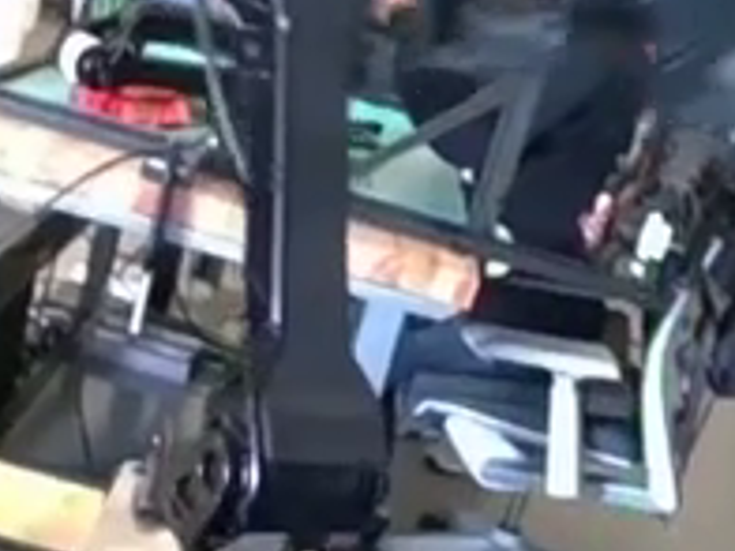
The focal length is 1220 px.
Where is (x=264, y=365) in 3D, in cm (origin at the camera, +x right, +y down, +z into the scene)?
(-4.5, 4.0, 53.6)

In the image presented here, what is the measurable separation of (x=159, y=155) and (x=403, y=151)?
0.427 m

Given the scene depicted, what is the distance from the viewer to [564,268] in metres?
1.725

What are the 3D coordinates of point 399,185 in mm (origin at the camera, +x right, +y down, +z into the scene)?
(49, -127, 1794)

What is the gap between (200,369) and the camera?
2612mm

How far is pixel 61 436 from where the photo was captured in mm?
2270

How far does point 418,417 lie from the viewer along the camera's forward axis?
6.915ft

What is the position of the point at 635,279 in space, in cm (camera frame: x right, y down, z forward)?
(38.6, 0.8, 173.7)

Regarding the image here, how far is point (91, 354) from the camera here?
259.9cm

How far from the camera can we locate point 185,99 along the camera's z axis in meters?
1.648

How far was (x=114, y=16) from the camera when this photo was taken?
154.3 centimetres

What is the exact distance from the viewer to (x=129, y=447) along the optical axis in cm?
230.4

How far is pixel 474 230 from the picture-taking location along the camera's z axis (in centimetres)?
173.7
